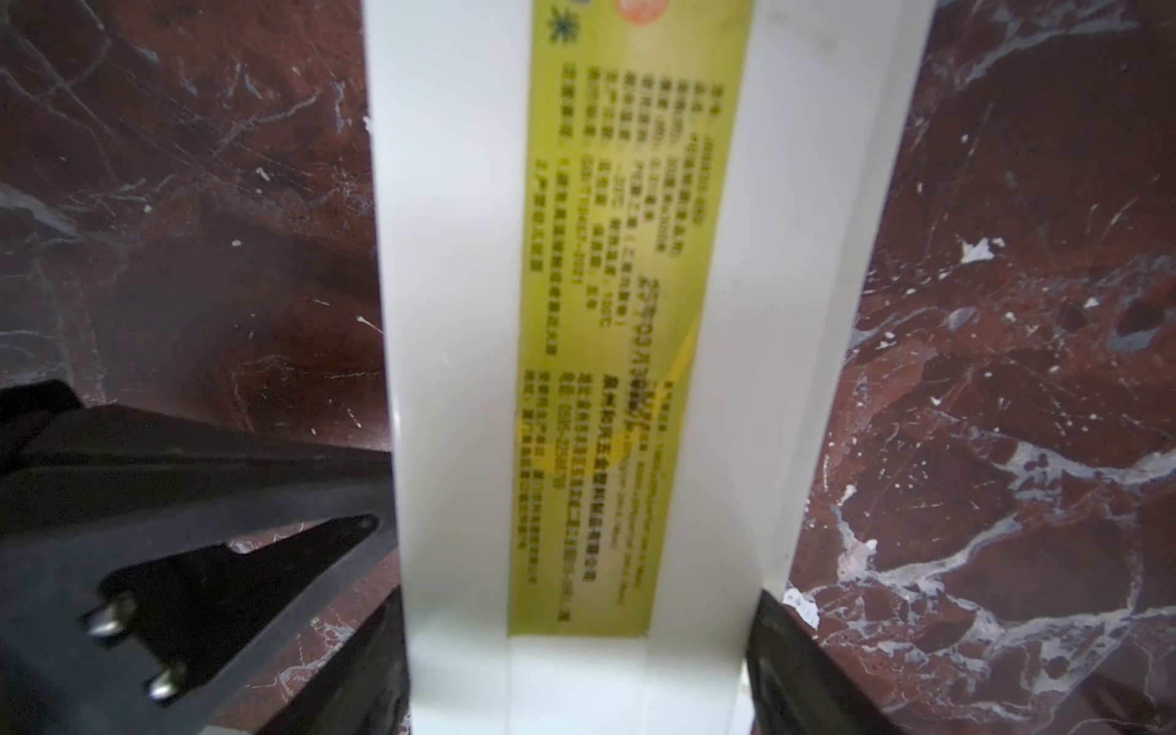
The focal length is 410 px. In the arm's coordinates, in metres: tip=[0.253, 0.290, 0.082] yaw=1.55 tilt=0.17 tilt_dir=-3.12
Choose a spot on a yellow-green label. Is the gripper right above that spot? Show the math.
Yellow-green label: at (634, 65)
Where the gripper would land: (579, 604)
Gap right in the image ≈ 0.007 m
Gap up in the image ≈ 0.098 m
Image right, in the arm's axes = (cos(yaw), sin(yaw)) = (cos(1.55), sin(1.55)) = (0.021, 1.000)
Image up, in the arm's axes = (-sin(yaw), cos(yaw)) = (-1.000, 0.021)
Move = gap right × image right + gap up × image up = 0.007 × (0.021, 1.000) + 0.098 × (-1.000, 0.021) = (-0.098, 0.009) m
Target = tip + move = (0.253, 0.290) + (-0.098, 0.009) = (0.155, 0.299) m
Distance to move = √((-0.098)² + 0.009²) = 0.098 m
Lined up (within 0.02 m)? 0.098 ≥ 0.02, so no
